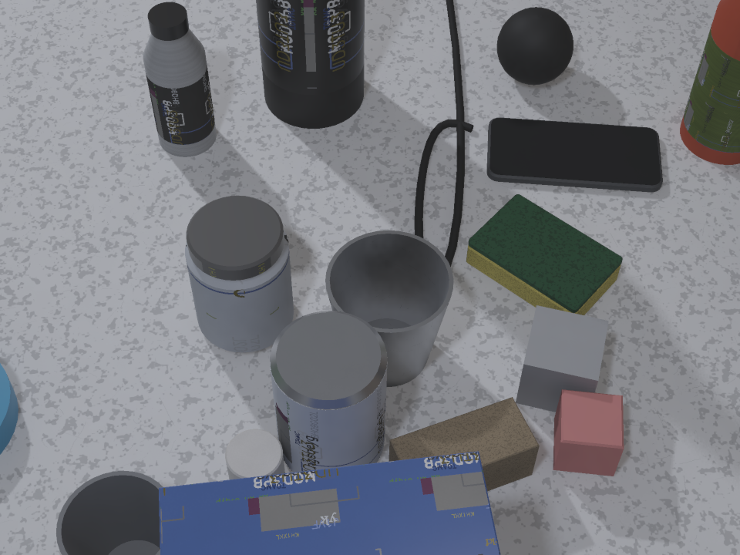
**Question:** camera to the can located at column 329, row 391 distance pls
**Answer:** 712mm

**Question:** Tell me the distance between the cube located at column 560, row 357 and the can located at column 329, row 391.
**Answer:** 179mm

**Question:** Tell me the distance from the viewpoint to the cylinder located at column 254, row 455.
**Answer:** 765mm

**Question:** Check whether the distance from the camera to the surface at column 537, row 145 is below 2000mm. (Y/N)
**Answer:** Y

